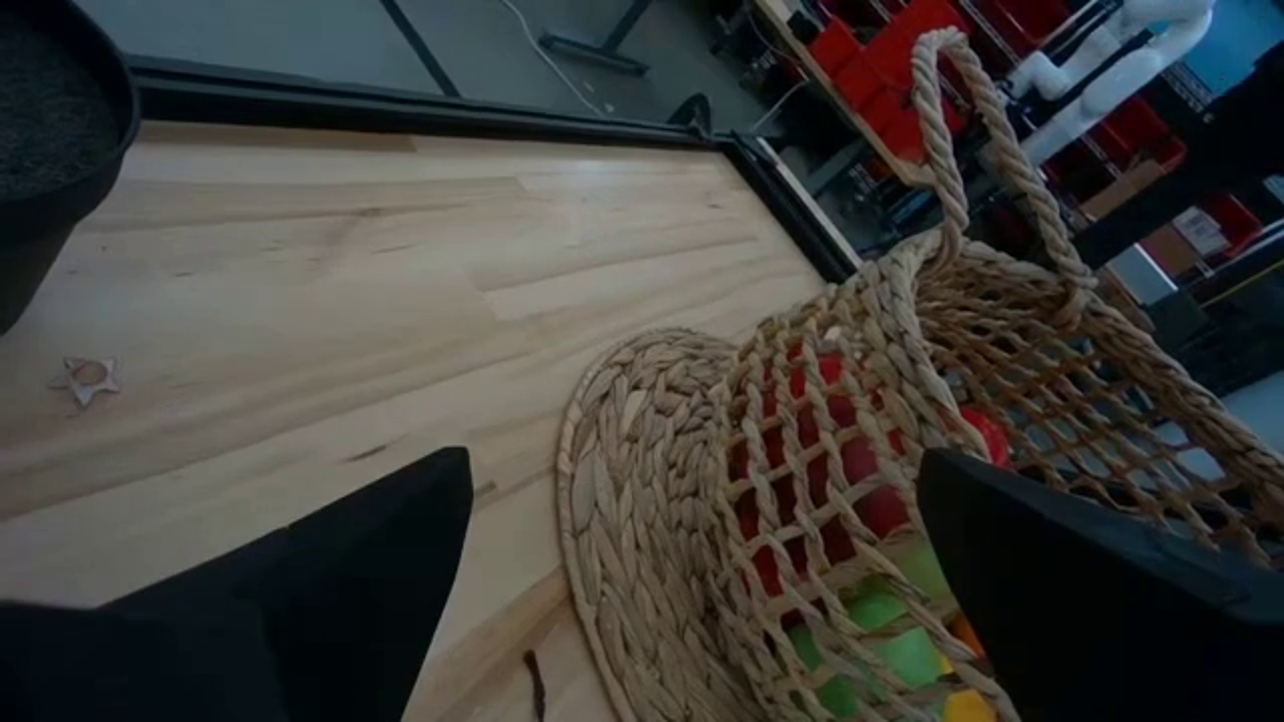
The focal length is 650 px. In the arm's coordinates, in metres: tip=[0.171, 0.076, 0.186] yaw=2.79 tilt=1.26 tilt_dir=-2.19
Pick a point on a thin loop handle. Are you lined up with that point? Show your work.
Thin loop handle: at (943, 41)
Where the gripper would land if it went straight down: below the picture
Error right in the picture ≈ 0.117 m
Error up in the picture ≈ 0.286 m
Picture right, in the arm's axes = (cos(yaw), sin(yaw)) = (cos(2.79), sin(2.79)) = (-0.939, 0.344)
Picture up, in the arm's axes = (-sin(yaw), cos(yaw)) = (-0.344, -0.939)
Move = error right × picture right + error up × picture up = 0.117 × (-0.939, 0.344) + 0.286 × (-0.344, -0.939) = (-0.208, -0.228) m
Goal = tip + move = (0.171, 0.076) + (-0.208, -0.228) = (-0.037, -0.152) m
Length of the move = √((-0.208)² + (-0.228)²) = 0.309 m
Lined up (within 0.02 m)? 0.309 ≥ 0.02, so no
